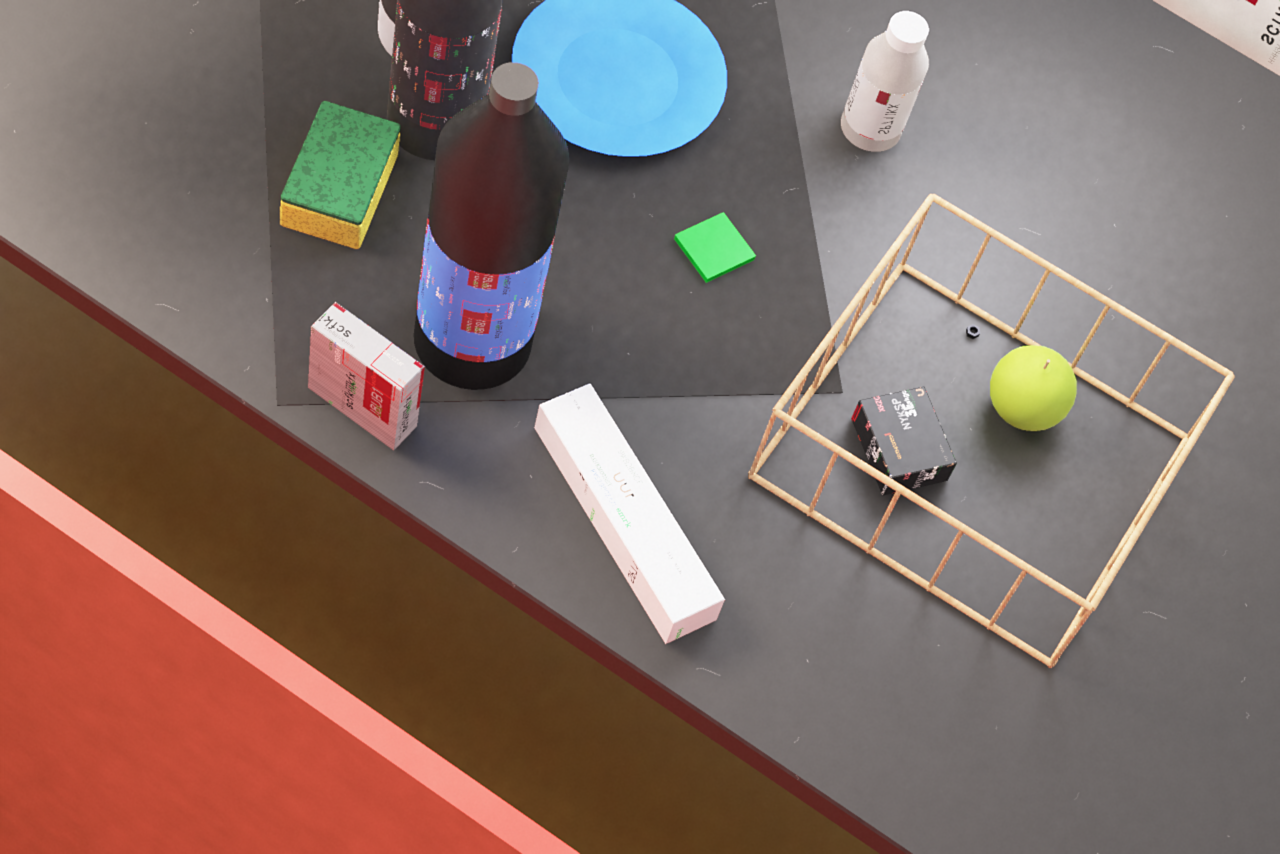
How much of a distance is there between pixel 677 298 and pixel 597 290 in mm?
61

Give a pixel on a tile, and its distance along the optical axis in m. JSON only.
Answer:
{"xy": [714, 247], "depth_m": 1.848}

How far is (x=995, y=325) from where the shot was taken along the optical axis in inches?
73.07

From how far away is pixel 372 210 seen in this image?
1811 mm

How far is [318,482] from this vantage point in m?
2.56

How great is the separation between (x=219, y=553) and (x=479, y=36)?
927 millimetres

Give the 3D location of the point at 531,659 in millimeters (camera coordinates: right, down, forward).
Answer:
(-113, 242, 2496)

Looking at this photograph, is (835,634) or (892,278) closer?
(835,634)

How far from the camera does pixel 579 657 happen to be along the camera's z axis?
2.50 metres

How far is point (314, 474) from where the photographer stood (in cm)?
256.5

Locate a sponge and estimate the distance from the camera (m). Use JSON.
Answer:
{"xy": [340, 174], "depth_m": 1.792}

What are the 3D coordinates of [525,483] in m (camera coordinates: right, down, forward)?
(-0.083, 0.041, 1.731)

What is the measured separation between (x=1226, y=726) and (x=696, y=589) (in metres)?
0.40

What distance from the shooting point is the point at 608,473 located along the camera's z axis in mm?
1704

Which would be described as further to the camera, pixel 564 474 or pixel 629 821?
pixel 629 821

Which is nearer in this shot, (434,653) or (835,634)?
(835,634)

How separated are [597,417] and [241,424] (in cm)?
94.4

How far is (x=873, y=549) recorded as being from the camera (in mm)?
1739

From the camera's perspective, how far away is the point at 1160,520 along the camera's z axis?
1794 millimetres
